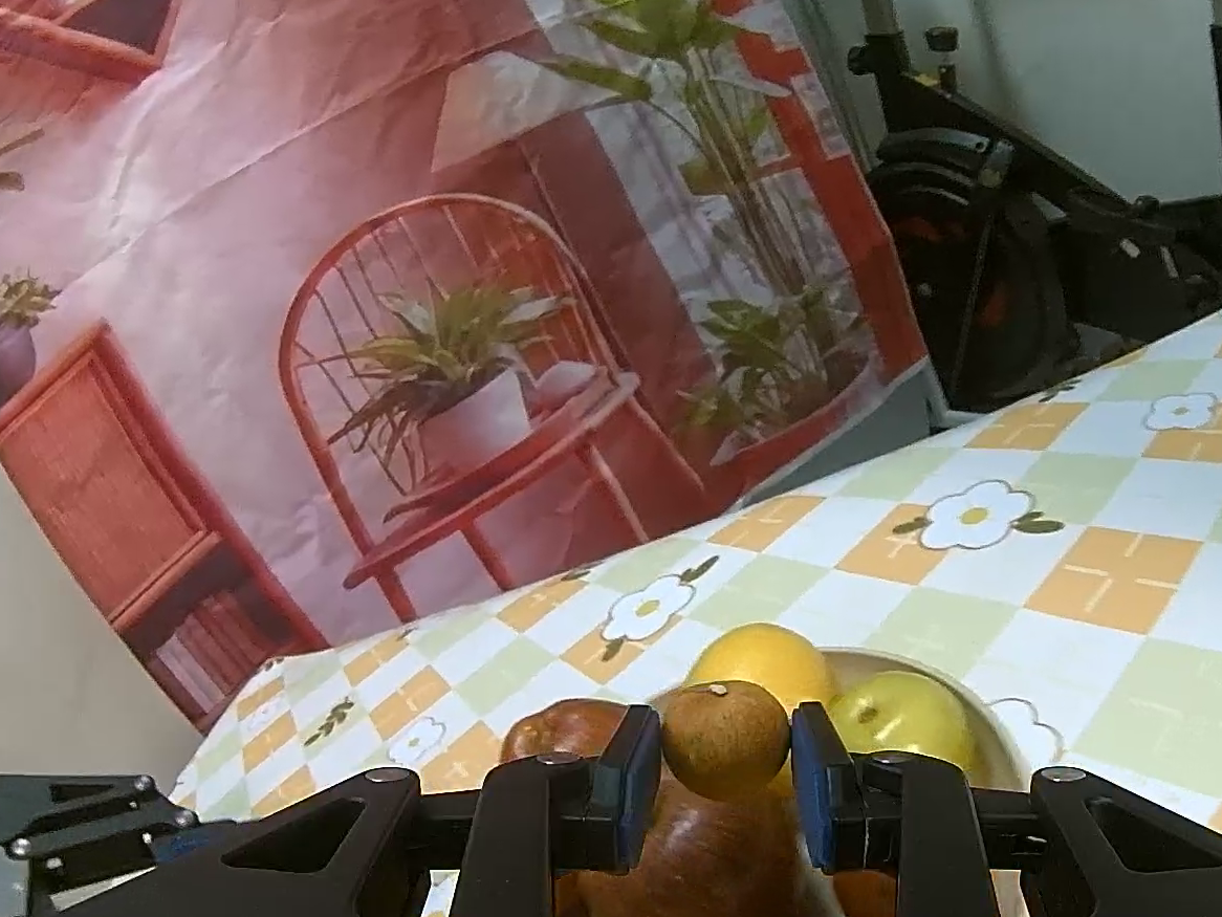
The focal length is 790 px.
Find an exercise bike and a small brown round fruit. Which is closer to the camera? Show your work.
Exercise bike: pixel (1026, 254), depth: about 109.1 cm
Small brown round fruit: pixel (723, 732), depth: about 13.0 cm
Depths: 13.0 < 109.1
Closer: small brown round fruit
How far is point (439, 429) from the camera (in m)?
0.89
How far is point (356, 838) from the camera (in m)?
0.07
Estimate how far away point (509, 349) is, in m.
0.91
